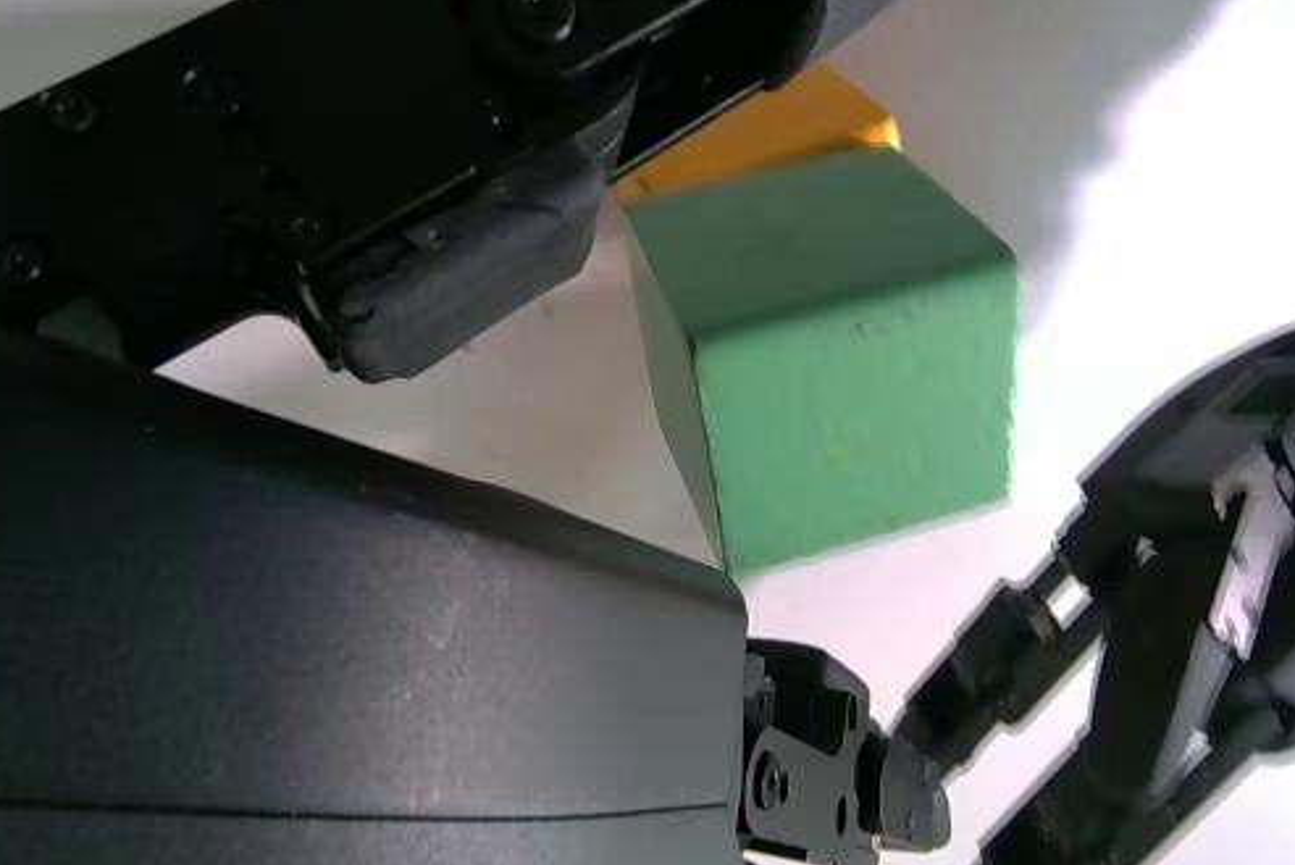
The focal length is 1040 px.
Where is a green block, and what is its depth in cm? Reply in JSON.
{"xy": [828, 308], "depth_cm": 14.4}
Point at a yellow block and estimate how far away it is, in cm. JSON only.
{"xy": [823, 114], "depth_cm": 19.5}
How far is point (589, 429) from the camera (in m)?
0.33
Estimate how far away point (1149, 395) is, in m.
0.37
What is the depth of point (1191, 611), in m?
0.21
